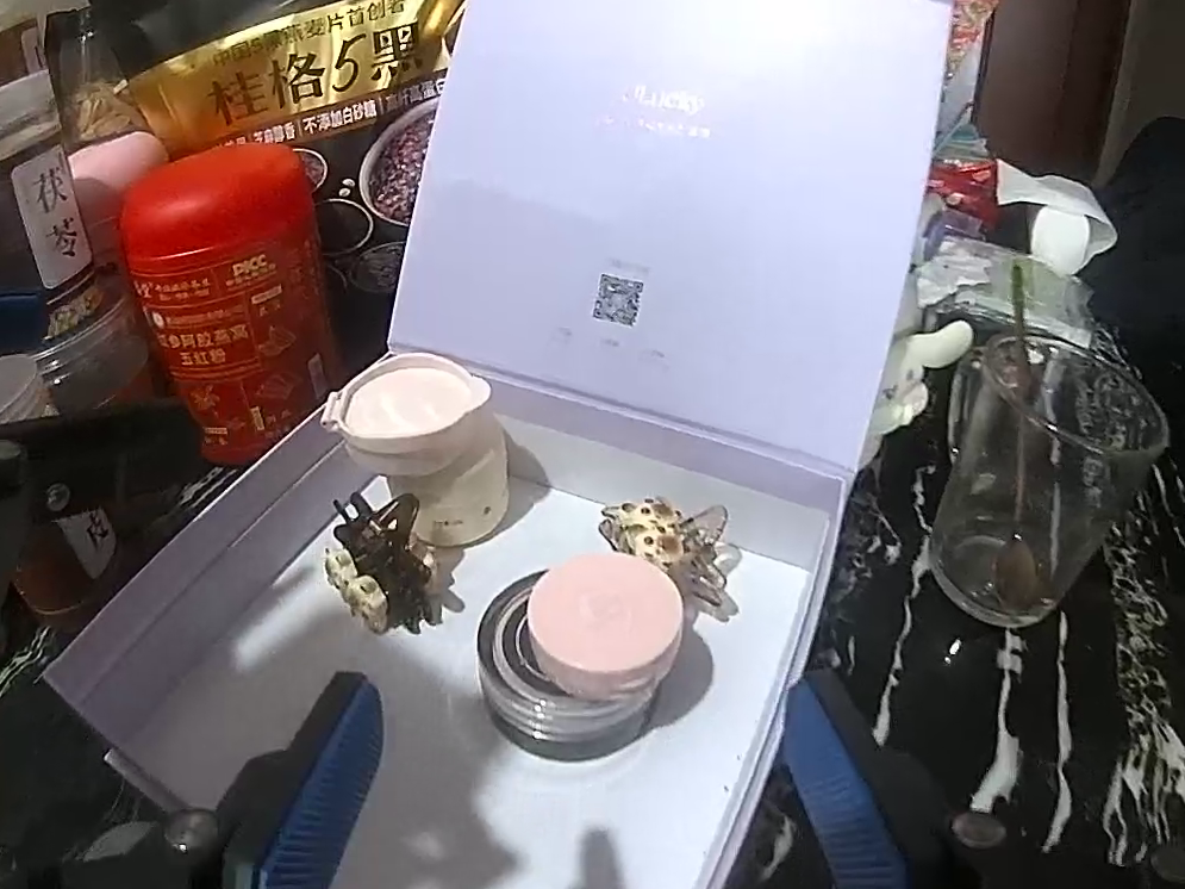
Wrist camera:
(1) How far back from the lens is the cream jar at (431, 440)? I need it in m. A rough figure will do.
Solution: Approximately 0.27 m
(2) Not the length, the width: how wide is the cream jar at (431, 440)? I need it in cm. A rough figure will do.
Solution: Approximately 5 cm
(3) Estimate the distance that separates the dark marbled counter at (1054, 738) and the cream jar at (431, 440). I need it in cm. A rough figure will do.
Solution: Approximately 28 cm
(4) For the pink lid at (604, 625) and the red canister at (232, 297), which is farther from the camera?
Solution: The red canister
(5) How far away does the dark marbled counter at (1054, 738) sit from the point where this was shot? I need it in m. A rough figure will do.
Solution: Approximately 0.25 m
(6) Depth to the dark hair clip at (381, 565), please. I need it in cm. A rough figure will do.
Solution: Approximately 28 cm
